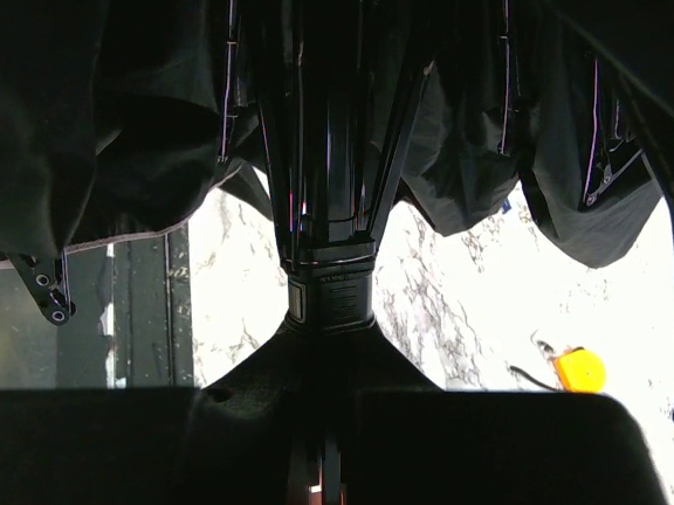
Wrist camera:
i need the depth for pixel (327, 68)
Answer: Around 9 cm.
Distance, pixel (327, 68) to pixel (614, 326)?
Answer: About 67 cm apart.
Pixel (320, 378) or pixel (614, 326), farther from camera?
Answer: It's pixel (614, 326).
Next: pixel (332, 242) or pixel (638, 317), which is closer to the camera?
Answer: Pixel (332, 242) is nearer the lens.
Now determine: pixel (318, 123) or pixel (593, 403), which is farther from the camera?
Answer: Farther: pixel (318, 123)
